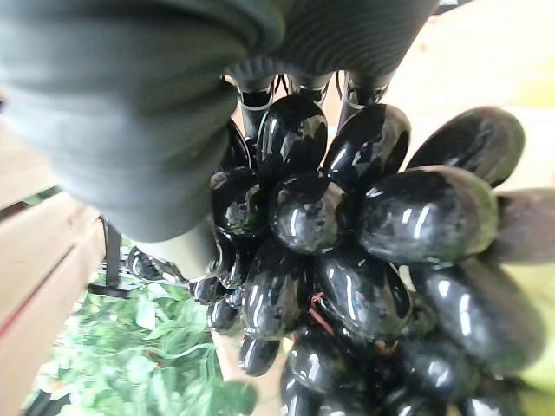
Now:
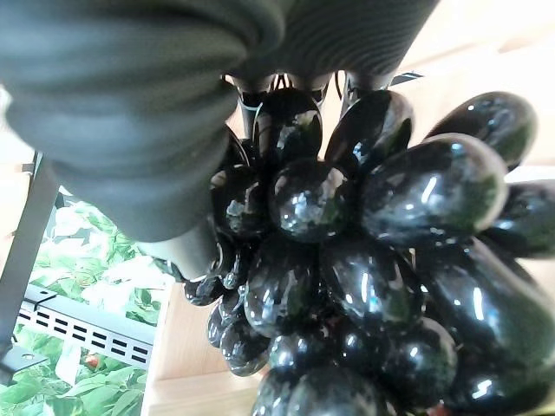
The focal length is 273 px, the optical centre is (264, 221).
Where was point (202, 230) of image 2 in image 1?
on the gripper
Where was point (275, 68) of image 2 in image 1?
on the gripper
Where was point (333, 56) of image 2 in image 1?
on the gripper
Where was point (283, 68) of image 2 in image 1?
on the gripper
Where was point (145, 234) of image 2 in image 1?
on the gripper
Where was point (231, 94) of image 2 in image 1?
on the gripper
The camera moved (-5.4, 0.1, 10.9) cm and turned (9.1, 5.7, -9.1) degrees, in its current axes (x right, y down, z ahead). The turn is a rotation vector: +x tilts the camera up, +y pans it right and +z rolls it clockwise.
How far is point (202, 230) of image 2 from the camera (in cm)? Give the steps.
In image 1: it moves with the camera, so can't triangulate
Depth by eye ≈ 7.6 cm
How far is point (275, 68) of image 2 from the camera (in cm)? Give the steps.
In image 1: it moves with the camera, so can't triangulate
Depth by eye ≈ 7.8 cm
